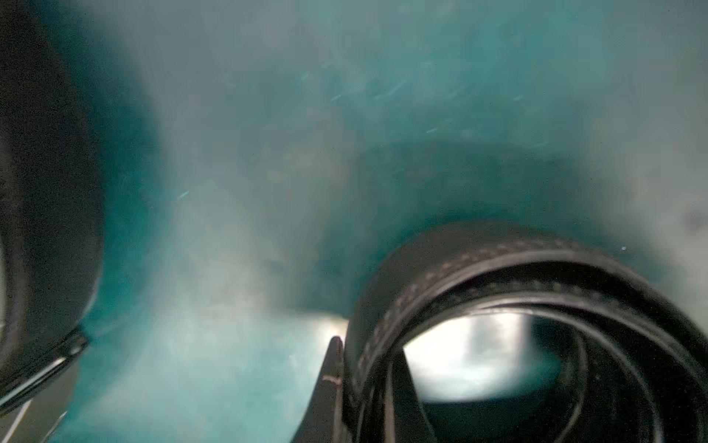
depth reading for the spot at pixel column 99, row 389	129 mm
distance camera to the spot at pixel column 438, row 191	91 mm
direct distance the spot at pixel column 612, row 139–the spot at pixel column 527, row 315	64 mm
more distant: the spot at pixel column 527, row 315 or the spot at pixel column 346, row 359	the spot at pixel column 527, row 315
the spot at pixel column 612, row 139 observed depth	82 mm
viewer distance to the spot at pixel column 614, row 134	81 mm
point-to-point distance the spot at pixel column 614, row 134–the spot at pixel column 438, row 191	58 mm
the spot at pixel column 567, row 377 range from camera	99 mm
